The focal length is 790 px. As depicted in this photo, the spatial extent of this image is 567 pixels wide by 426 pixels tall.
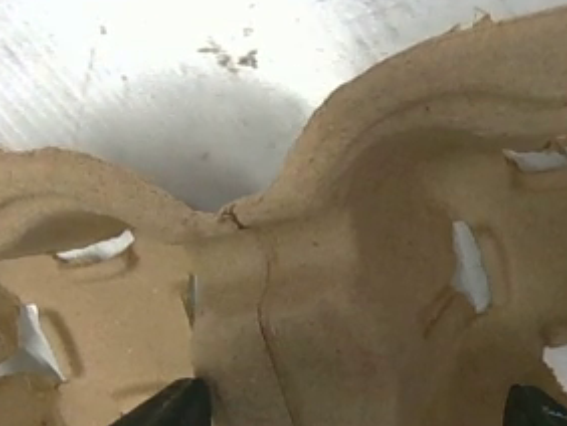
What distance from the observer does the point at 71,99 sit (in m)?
0.183

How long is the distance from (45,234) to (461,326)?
8.2cm

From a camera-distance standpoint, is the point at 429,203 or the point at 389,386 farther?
the point at 429,203

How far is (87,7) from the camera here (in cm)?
17.5

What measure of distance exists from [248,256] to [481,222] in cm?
5.1

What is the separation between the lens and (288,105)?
6.69 inches

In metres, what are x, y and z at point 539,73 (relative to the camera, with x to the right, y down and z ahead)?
(0.036, -0.019, 0.110)

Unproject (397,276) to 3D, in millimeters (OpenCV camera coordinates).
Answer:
(20, 11, 135)

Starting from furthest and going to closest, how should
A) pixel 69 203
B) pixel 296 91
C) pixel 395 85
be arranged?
pixel 296 91
pixel 69 203
pixel 395 85

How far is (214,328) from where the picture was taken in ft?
0.420

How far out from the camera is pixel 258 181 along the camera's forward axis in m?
0.177

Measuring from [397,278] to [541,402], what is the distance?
0.106ft

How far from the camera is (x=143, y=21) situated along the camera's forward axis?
0.173 meters

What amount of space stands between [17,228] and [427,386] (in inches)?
3.11

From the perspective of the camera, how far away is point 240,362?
4.98 inches

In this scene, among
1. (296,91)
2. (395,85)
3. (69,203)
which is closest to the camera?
(395,85)

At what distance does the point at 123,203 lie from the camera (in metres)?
0.134

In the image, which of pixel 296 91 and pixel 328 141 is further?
pixel 296 91

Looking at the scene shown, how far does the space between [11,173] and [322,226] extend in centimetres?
5.5

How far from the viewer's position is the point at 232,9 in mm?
167

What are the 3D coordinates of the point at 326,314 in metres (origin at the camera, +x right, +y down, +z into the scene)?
(0.007, 0.016, 0.121)

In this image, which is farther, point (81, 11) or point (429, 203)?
point (81, 11)
